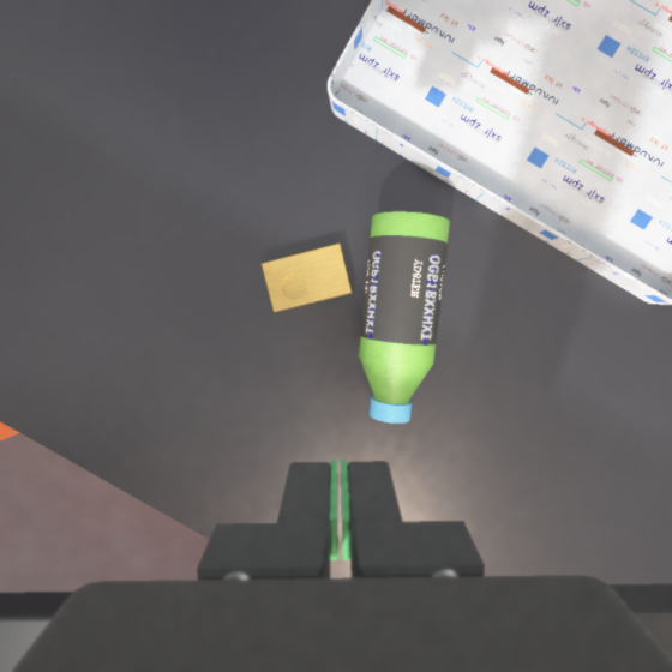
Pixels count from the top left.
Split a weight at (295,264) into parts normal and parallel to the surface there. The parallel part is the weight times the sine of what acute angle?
0 degrees
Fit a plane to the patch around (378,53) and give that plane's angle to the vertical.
90 degrees
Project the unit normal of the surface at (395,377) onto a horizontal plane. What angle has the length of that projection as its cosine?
63 degrees
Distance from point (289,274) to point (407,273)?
4 in
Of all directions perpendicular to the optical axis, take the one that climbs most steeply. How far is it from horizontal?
7 degrees
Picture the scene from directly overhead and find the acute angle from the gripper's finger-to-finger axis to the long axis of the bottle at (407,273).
84 degrees
